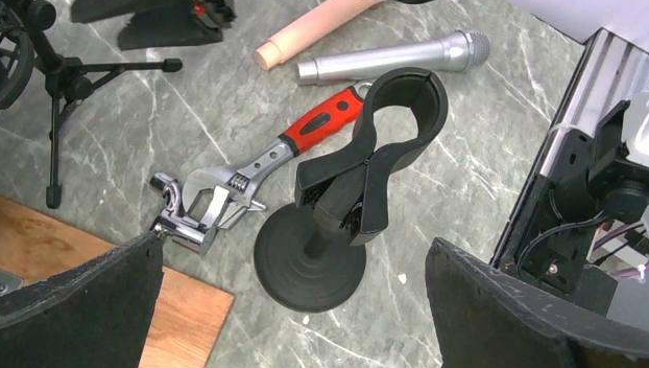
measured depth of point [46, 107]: 45.3 centimetres
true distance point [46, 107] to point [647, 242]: 67.2 centimetres
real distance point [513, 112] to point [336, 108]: 22.9 centimetres
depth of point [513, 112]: 56.1 centimetres
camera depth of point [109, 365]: 10.7 centimetres
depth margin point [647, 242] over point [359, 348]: 9.4 centimetres
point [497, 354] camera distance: 9.3 centimetres
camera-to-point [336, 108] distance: 49.7 centimetres
